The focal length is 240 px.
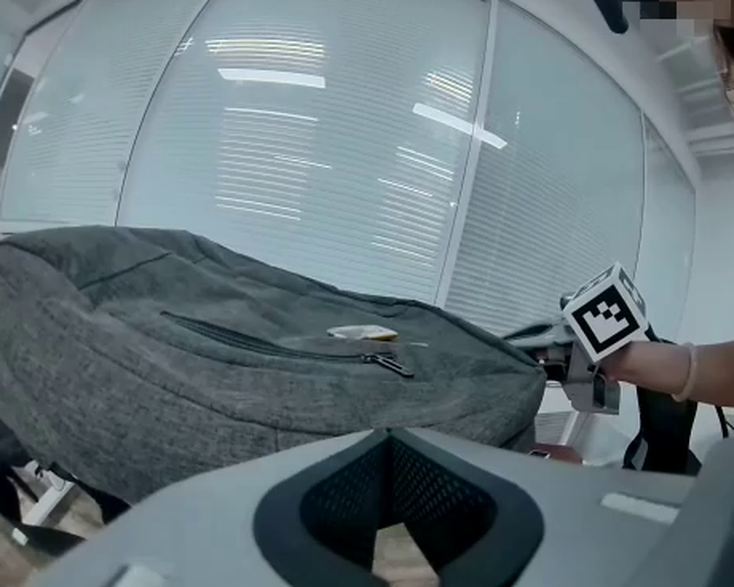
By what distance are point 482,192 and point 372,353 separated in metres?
0.767

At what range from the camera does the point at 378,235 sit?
714mm

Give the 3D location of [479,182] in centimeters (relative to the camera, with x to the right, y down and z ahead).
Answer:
(36.7, -37.8, 72.1)

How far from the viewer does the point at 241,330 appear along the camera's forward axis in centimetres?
15.5

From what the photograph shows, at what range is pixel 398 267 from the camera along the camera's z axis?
0.732 metres

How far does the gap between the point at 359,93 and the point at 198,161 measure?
0.532 metres

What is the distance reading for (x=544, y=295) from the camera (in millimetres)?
811

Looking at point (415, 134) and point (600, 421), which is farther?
point (600, 421)

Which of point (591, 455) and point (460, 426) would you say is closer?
point (460, 426)

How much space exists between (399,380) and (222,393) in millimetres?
107

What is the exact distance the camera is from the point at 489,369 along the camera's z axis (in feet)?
0.577

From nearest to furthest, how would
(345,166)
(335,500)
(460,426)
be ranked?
(335,500) < (460,426) < (345,166)

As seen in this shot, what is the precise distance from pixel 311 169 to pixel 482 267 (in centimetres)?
62.3

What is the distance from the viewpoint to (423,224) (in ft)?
2.373

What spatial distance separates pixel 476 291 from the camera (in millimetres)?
770

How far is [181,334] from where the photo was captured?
0.117 metres

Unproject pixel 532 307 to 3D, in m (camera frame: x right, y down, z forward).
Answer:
(0.639, 0.045, 0.809)

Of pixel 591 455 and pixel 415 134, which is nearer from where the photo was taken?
pixel 415 134

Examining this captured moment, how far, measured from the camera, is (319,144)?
2.160ft

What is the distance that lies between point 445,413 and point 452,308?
2.246ft

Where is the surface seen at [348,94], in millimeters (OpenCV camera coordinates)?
(-68, -620, 643)

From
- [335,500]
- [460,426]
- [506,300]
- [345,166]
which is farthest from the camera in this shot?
[506,300]

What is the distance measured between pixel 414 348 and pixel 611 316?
196mm
